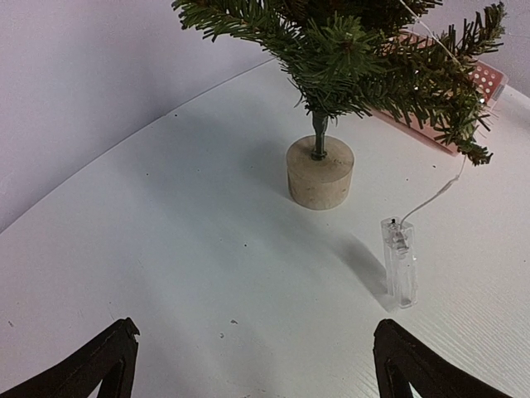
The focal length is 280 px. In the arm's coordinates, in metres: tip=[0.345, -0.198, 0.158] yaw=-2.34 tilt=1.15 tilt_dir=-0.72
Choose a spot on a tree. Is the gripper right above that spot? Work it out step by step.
Tree: at (335, 80)
Spot straight below the gripper: (278, 371)
Gap right in the picture ≈ 0.054 m
Gap up in the picture ≈ 0.146 m
Picture right, in the arm's axes = (cos(yaw), sin(yaw)) = (cos(-2.34), sin(-2.34)) = (-0.696, -0.718)
Picture up, in the arm's axes = (-sin(yaw), cos(yaw)) = (0.718, -0.696)
Move = gap right * picture right + gap up * picture up = 0.054 * (-0.696, -0.718) + 0.146 * (0.718, -0.696) = (0.067, -0.140) m
Target = tip + move = (0.345, -0.198) + (0.067, -0.140) = (0.412, -0.338) m
Length of the move = sqrt(0.067^2 + (-0.140)^2) = 0.155 m
Lined up (within 0.02 m)? 0.155 >= 0.02, so no
